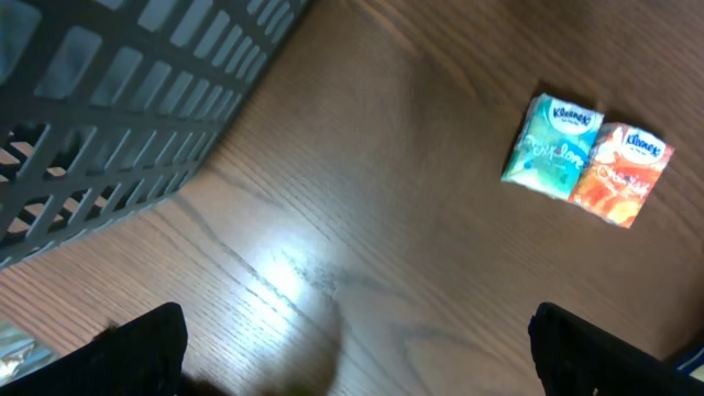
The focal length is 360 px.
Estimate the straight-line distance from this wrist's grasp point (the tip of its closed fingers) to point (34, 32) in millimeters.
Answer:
124

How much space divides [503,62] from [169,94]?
263mm

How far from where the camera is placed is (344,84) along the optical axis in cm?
31.7

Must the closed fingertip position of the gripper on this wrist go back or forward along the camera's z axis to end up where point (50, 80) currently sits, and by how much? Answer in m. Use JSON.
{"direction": "forward", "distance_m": 0.024}

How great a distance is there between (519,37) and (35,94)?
1.074 ft

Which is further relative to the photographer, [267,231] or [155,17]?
[267,231]

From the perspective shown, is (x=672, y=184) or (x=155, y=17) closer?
(x=155, y=17)

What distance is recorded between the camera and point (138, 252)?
345 mm

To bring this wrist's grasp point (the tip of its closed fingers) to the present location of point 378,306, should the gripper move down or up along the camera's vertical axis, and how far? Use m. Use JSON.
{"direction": "down", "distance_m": 0.067}

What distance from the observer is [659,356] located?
0.324 m

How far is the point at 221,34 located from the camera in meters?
0.202

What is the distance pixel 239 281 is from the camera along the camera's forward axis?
34.1cm

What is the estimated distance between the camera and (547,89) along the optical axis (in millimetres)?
307

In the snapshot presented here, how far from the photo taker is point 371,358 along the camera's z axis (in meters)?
0.341

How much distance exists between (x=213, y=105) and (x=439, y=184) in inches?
7.76

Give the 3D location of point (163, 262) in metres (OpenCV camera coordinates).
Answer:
(-0.186, 0.062, 0.345)

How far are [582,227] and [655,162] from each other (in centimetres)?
7.4

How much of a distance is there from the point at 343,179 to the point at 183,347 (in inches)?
9.41

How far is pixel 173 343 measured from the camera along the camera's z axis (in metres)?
0.090

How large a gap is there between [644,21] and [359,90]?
24.6 centimetres

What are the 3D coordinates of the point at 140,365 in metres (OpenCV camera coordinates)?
(-0.047, 0.037, 0.077)

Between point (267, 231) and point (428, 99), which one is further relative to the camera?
point (267, 231)

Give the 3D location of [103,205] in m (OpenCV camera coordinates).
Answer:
(-0.146, 0.004, 0.205)

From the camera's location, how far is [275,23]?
0.877ft

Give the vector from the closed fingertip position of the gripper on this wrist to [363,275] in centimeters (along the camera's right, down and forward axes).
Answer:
(0.9, 3.8, 23.8)
